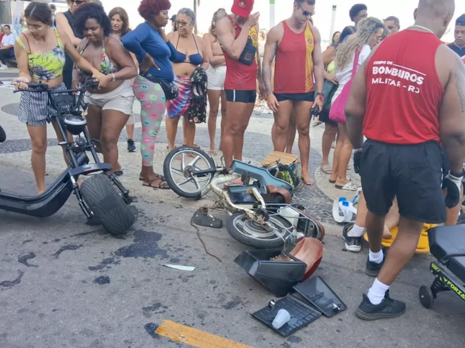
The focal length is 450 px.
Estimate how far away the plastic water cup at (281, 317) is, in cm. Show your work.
Edge pixels: (272, 325), (288, 312)
Real span ~ 13.3 cm
Apparent span = sqrt((288 - 272)**2 + (325 - 312)**2) = 21 px
Depth = focal length * real span / apparent span = 450 * 13.3 / 21 = 285.0 cm
